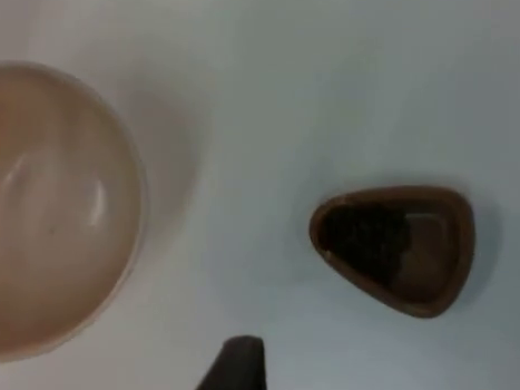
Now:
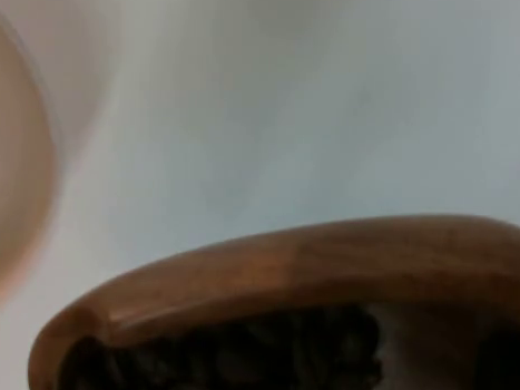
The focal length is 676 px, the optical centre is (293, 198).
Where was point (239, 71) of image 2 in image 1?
[297, 128]
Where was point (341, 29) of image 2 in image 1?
[374, 80]
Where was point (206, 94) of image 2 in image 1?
[273, 150]
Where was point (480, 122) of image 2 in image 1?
[510, 133]
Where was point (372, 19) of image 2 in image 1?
[399, 68]
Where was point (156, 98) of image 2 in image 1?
[235, 160]
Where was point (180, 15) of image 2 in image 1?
[247, 95]
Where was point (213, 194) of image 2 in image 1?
[287, 228]
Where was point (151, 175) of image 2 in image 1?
[238, 220]
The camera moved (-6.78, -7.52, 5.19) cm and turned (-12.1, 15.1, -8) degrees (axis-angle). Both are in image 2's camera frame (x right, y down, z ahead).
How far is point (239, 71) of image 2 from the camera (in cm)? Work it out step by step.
Match in image 1: (297, 128)
Lens distortion: small
Corrected for the turn = (297, 128) rotated by (12.1, -15.1, 8) degrees = (132, -39)
Shift in y = -39 - 71 = -110 px
Pixels from centre = -39 - 198 = -237 px
Depth = (focal length × move down - pixels from centre × move ahead) / shift = (676 × (-7.52) - (-237) × 5.19) / (-110) = (-5083.52 - (-1230.03)) / (-110) = -3853.49 / (-110) = 35.0 cm
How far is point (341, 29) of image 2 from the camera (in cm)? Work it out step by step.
Match in image 1: (374, 80)
Lens distortion: small
Corrected for the turn = (374, 80) rotated by (12.1, -15.1, 8) degrees = (221, -75)
Shift in x = 221 - 341 = -120 px
Pixels from centre = 221 - 293 = -72 px
Depth = (focal length × move right - pixels from centre × move ahead) / shift = (676 × (-6.78) - (-72) × 5.19) / (-120) = (-4583.28 - (-373.68)) / (-120) = -4209.6 / (-120) = 35.1 cm
